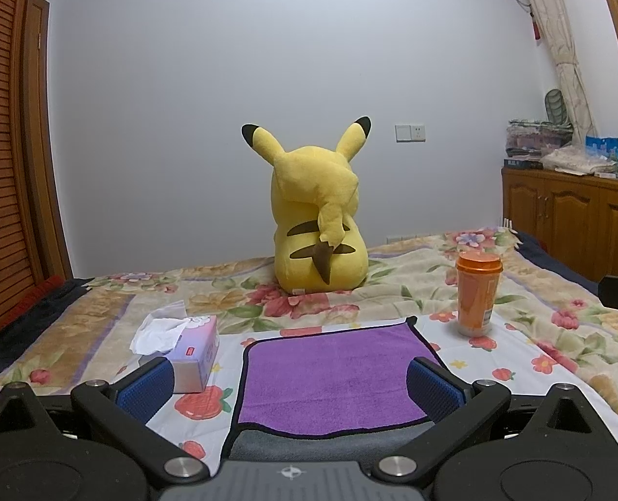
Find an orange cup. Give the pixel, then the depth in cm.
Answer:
(477, 293), 54.4 cm

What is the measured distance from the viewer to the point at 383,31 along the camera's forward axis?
1.703 meters

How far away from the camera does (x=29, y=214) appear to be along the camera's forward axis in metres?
0.786

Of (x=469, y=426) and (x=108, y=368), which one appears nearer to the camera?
(x=469, y=426)

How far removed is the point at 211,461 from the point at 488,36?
7.931 feet

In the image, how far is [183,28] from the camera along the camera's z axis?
62.50 inches

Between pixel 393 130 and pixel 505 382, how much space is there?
64.80 inches

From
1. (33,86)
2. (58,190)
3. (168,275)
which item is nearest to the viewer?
(168,275)

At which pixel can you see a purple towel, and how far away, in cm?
[334, 378], 48.2 cm

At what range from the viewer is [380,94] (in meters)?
1.787

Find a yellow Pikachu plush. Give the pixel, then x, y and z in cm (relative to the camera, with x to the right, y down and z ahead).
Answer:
(317,232), at (1.9, -4.3, 85.6)

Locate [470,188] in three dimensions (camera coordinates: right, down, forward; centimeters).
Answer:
(94.0, -37.2, 194.0)

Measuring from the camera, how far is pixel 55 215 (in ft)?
5.415

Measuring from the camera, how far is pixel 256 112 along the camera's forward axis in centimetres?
175.0

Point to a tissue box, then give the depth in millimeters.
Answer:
[188, 351], 473 millimeters

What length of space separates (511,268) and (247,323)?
2.467 ft

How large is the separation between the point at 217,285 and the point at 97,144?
4.305 feet

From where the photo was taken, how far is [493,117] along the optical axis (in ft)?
6.064

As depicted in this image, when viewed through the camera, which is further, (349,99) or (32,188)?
(349,99)

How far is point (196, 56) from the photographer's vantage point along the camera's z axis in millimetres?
1637

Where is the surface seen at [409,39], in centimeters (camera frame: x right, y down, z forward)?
(56.8, -119.1, 172.2)
